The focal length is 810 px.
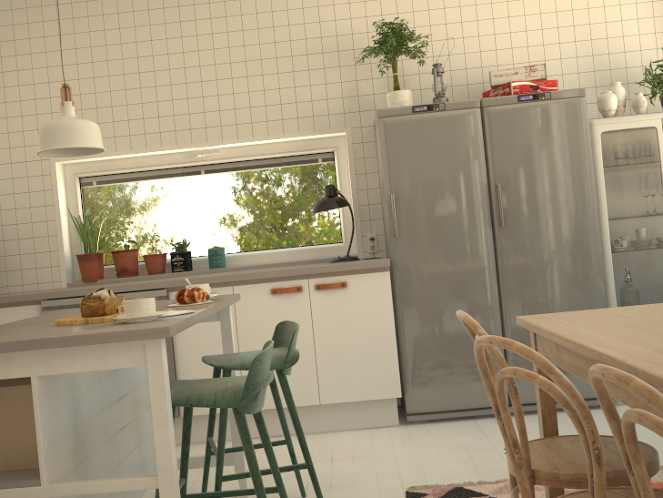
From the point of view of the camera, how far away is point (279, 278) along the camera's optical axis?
4.45 meters

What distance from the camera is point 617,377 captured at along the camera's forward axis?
110cm

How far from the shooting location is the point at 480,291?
14.6 ft

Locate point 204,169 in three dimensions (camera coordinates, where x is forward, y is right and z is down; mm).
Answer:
(5180, -822, -511)

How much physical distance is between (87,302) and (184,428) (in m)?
0.52

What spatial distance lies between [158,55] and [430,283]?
221cm

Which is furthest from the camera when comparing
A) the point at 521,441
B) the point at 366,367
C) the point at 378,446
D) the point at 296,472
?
the point at 366,367

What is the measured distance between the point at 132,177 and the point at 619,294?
305 centimetres

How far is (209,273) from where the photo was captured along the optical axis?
4999 mm

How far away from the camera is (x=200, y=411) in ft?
14.6

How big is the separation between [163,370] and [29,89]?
3478mm

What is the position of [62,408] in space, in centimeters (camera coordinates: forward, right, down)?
(234, -79, 47)

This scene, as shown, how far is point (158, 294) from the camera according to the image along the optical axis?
4422mm

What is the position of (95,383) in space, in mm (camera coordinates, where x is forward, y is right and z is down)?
(2660, -783, 447)

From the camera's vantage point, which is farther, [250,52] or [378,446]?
[250,52]

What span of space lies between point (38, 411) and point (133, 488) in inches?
13.0

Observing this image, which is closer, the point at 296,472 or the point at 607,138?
the point at 296,472

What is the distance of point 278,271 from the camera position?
14.5 ft

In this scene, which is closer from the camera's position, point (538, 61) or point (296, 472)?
point (296, 472)

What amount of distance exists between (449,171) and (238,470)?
201cm

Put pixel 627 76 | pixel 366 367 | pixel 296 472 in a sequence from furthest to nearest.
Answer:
pixel 627 76 > pixel 366 367 > pixel 296 472

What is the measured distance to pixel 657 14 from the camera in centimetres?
495

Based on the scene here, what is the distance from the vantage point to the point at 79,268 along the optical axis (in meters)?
5.02
